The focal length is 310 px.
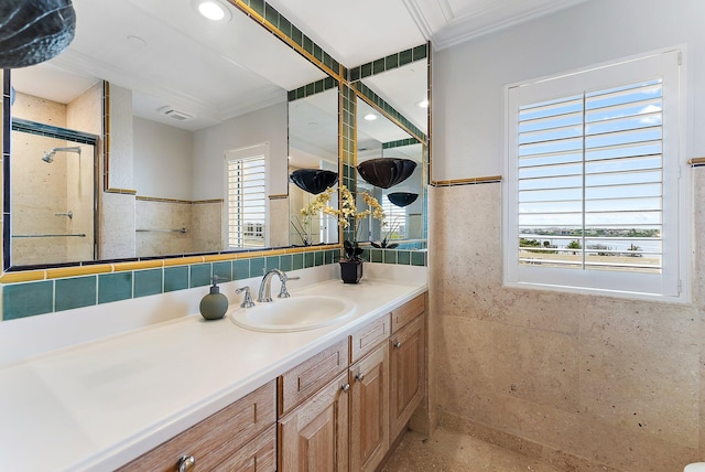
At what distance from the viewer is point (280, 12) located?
61.5 inches

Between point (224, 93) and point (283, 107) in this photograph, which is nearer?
point (224, 93)

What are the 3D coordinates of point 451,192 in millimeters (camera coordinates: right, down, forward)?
(589, -260, 1842)

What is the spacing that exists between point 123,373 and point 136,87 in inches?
37.2

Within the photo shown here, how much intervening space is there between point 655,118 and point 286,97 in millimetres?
1745

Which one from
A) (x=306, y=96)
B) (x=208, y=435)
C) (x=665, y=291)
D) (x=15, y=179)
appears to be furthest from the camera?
(x=306, y=96)

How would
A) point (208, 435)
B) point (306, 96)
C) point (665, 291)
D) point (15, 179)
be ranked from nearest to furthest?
1. point (208, 435)
2. point (15, 179)
3. point (665, 291)
4. point (306, 96)

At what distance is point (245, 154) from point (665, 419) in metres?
2.24

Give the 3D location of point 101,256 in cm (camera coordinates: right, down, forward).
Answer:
(-80, 7, 98)

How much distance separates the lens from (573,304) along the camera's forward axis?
1.54 meters

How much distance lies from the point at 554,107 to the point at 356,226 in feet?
4.25

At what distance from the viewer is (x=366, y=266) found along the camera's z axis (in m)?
2.06

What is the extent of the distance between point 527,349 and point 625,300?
1.64 ft

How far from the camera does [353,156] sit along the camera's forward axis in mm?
2119

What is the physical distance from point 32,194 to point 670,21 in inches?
97.0

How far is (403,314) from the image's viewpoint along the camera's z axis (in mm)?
1573

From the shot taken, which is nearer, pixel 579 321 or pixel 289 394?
pixel 289 394

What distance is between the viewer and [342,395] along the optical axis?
1.11 metres

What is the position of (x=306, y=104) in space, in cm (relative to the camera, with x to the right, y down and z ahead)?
(-27, -78, 184)

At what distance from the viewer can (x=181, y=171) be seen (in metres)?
1.23

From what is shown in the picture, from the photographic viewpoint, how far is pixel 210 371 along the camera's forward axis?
76 cm

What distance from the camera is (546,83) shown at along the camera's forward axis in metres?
1.58
